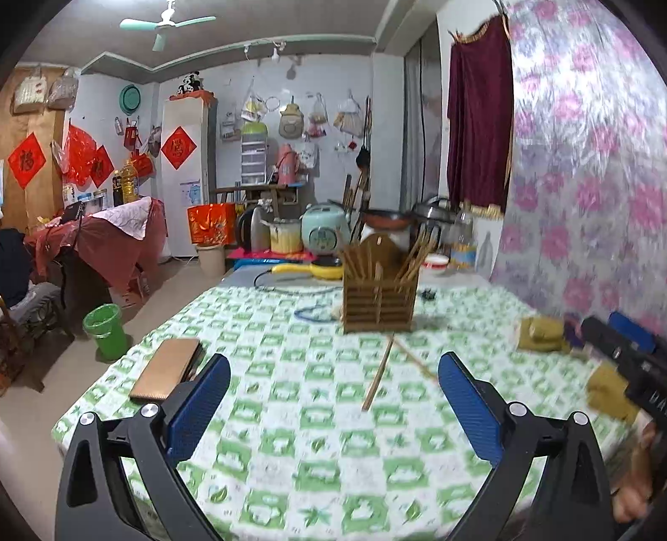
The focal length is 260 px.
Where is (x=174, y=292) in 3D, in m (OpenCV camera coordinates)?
(-1.267, 0.162, 1.783)

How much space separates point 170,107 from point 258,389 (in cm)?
283.4

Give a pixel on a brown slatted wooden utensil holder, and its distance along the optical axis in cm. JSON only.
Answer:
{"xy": [379, 301], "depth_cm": 49.3}

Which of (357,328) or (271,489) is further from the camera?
(357,328)

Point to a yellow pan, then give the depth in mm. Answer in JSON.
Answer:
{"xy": [313, 270], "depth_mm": 876}

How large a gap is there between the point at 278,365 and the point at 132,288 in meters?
1.84

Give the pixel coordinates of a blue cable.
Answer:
[313, 313]

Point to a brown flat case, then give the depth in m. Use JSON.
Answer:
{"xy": [165, 368], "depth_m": 0.323}

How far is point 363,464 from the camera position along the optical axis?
0.716 feet

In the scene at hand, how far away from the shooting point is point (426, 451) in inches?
9.02

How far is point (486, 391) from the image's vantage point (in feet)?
0.23

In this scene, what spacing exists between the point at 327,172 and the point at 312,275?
74.06 inches

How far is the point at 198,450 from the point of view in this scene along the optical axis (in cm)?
21.2

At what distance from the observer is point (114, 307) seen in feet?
3.52

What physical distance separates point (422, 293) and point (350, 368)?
0.38 m

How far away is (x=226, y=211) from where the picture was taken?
6.390 ft

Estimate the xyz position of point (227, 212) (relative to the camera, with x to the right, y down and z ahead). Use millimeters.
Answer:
(-871, -484, 1979)

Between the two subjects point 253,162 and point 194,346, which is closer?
point 194,346

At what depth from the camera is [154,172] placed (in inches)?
90.61

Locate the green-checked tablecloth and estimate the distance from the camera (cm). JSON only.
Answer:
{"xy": [292, 417], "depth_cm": 29.0}

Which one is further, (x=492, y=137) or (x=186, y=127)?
(x=186, y=127)

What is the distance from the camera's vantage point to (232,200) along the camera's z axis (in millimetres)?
2330
